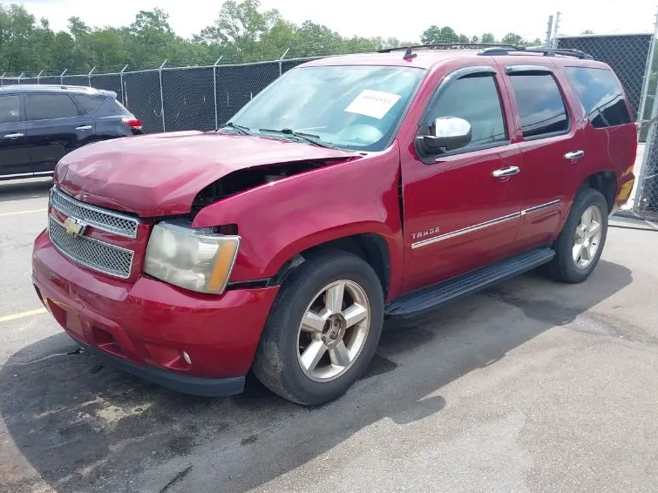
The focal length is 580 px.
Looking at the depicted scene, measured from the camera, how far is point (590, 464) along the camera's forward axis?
2756 millimetres

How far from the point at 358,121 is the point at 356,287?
107 cm

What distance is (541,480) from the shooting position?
265cm

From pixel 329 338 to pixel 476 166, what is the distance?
5.08 ft

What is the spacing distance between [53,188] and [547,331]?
3517 mm

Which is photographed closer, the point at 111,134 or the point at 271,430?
the point at 271,430

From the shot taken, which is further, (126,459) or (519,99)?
(519,99)

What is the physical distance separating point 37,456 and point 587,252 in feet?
15.5

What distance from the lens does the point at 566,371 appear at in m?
3.68

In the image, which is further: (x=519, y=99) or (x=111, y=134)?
(x=111, y=134)

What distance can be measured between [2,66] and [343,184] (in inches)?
2867

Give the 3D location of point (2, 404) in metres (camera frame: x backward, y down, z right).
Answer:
(-3.24, 0.87, -1.80)

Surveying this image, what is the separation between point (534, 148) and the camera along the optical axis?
432 cm

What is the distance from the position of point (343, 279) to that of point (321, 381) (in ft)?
1.88

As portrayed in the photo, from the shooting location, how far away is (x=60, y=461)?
2758mm

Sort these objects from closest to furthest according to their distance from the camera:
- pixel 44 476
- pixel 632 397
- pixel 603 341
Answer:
pixel 44 476
pixel 632 397
pixel 603 341

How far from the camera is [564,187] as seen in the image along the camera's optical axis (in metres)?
4.74

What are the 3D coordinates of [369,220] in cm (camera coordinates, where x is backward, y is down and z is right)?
(-319, -14, 22)

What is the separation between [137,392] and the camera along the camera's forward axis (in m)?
3.36

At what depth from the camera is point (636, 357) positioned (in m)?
3.89

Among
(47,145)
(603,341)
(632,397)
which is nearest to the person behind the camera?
(632,397)

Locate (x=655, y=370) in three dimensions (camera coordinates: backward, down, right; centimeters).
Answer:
(-371, 80, 210)

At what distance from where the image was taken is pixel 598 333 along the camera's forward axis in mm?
4278
